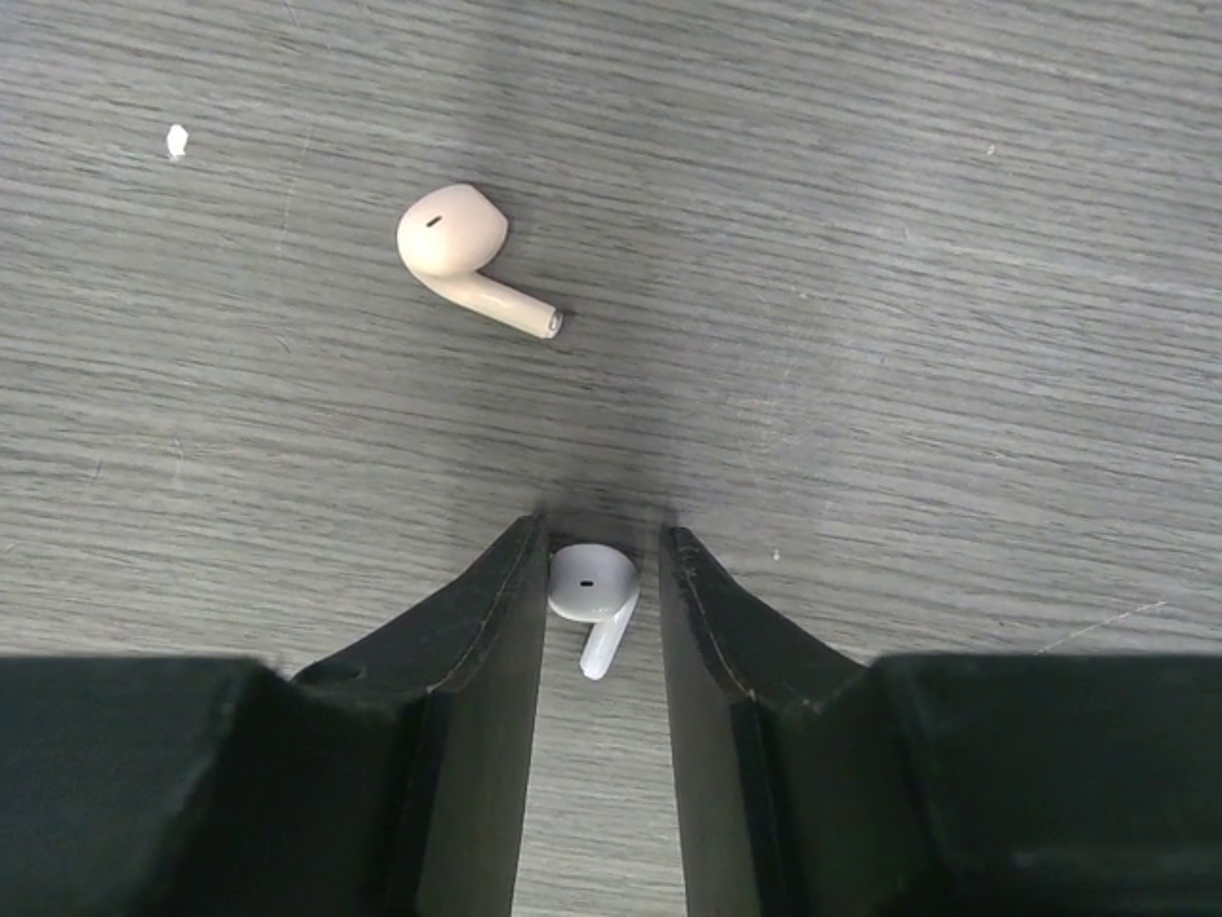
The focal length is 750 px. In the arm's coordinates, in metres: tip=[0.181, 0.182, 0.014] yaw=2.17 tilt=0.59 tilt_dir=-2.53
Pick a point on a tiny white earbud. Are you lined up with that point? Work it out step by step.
Tiny white earbud: pixel (596, 581)
Where the gripper would land: (599, 547)
Gap right in the picture ≈ 0.000 m
Gap up in the picture ≈ -0.005 m
Picture right, in the arm's axes = (cos(yaw), sin(yaw)) = (cos(2.17), sin(2.17)) = (-0.564, 0.826)
Picture up, in the arm's axes = (-sin(yaw), cos(yaw)) = (-0.826, -0.564)
Move = gap right × picture right + gap up × picture up = 0.000 × (-0.564, 0.826) + (-0.005) × (-0.826, -0.564) = (0.004, 0.003) m
Goal = tip + move = (0.181, 0.182) + (0.004, 0.003) = (0.185, 0.185) m
Distance to move = √(0.004² + 0.003²) = 0.005 m
Lined up (within 0.02 m)? 0.005 < 0.02, so yes
